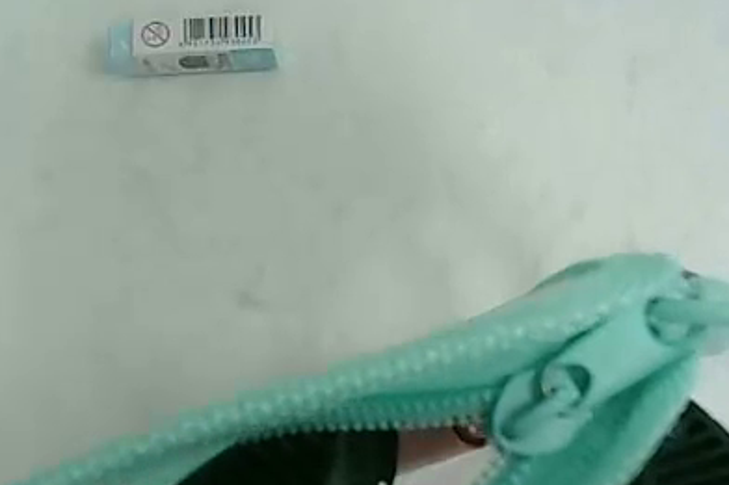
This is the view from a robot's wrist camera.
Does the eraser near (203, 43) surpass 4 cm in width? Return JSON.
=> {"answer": false}
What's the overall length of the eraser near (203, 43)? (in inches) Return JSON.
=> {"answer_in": 2.1}
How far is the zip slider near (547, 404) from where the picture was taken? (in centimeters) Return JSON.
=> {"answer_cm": 10.3}
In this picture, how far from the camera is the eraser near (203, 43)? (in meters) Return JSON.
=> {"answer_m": 0.287}
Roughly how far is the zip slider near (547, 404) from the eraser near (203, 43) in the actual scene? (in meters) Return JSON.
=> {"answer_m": 0.226}
